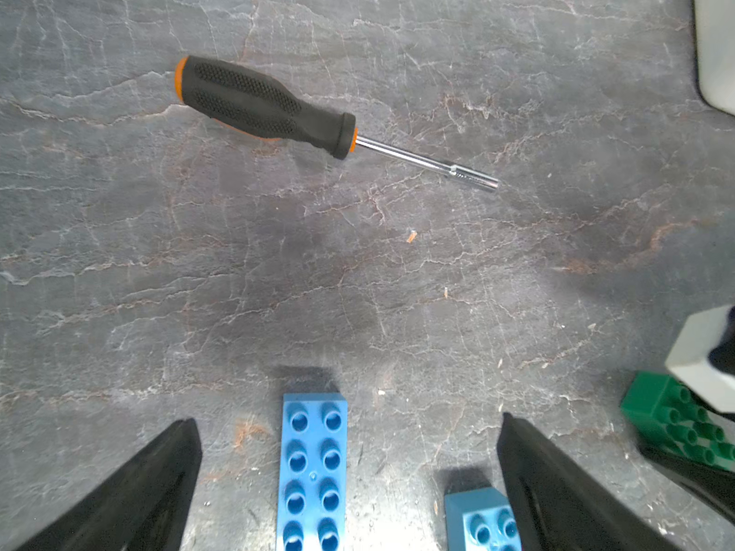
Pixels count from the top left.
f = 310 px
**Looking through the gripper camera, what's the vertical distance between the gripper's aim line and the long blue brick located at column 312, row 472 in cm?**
5.8 down

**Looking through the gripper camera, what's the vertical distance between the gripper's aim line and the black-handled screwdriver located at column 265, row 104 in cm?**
8.6 up

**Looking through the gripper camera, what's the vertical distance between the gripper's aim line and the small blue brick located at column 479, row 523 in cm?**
8.9 down

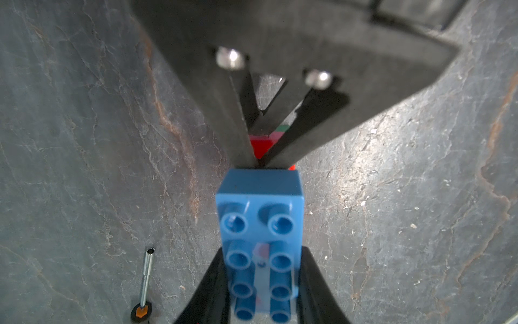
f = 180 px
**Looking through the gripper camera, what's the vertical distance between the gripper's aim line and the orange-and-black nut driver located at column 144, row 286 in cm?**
15.2 down

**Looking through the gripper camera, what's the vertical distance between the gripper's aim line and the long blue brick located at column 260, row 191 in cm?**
4.7 up

